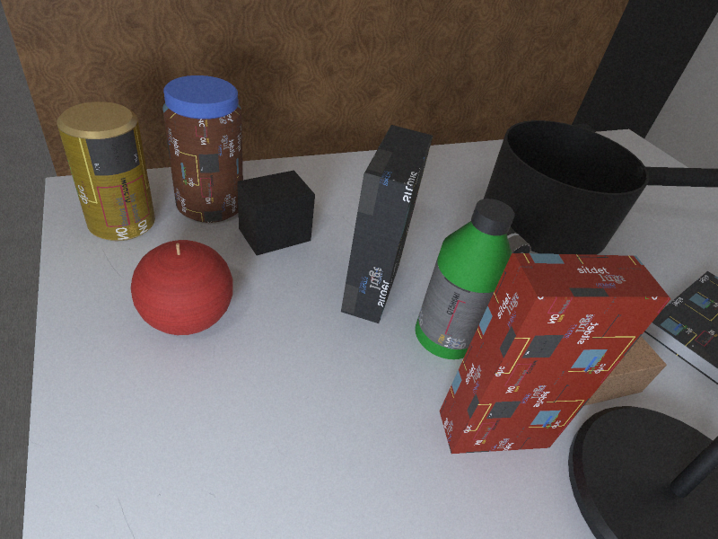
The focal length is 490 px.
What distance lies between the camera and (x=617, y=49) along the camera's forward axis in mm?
2046

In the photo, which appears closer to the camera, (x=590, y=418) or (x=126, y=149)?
(x=590, y=418)

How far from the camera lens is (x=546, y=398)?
13.30 inches

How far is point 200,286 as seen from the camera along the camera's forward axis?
0.385 metres

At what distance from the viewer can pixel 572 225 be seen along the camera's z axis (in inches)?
21.62

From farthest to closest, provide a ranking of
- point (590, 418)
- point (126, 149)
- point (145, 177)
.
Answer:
point (145, 177) > point (126, 149) > point (590, 418)

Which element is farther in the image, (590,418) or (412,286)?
(412,286)

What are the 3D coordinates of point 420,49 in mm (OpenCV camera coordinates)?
(99, -353, 787)

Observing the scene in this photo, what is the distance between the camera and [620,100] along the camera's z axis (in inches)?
85.55

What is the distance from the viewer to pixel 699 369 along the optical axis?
480mm

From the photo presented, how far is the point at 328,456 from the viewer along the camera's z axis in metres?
0.364

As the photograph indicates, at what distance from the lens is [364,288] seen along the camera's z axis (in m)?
0.443

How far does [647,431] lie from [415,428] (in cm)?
19.0

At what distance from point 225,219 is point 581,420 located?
0.407 m

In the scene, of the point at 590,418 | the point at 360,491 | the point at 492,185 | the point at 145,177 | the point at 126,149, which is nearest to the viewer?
the point at 360,491

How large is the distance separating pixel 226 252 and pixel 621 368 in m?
0.386

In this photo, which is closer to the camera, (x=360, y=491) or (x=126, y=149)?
(x=360, y=491)

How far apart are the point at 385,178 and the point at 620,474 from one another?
11.14 inches

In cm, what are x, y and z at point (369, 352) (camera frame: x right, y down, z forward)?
(0.9, 7.5, 44.1)

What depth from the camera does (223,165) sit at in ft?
1.632

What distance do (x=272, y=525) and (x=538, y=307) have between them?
22.2 cm

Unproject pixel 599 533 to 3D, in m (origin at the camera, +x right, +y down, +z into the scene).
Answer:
(0.166, 0.182, 0.338)

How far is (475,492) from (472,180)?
0.447 m
